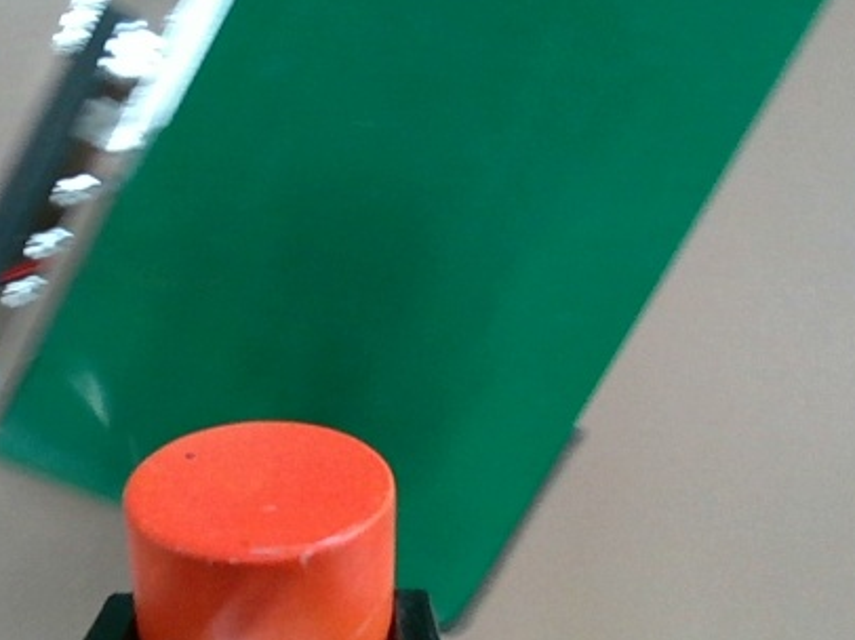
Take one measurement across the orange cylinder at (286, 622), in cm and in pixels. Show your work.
Actual size ≈ 4.1 cm
Edge pixels: (137, 622), (390, 622)
Size in pixels = 390 − 137 = 253 px
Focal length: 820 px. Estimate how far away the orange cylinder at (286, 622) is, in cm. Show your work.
Distance = focal length × actual size ÷ size in pixels = 820 × 4.1 ÷ 253 = 13.3 cm
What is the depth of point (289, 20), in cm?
19.6
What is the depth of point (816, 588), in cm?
39.0
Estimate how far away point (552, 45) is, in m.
0.213
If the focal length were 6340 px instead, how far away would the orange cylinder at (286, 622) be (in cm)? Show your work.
Distance = focal length × actual size ÷ size in pixels = 6340 × 4.1 ÷ 253 = 102.7 cm
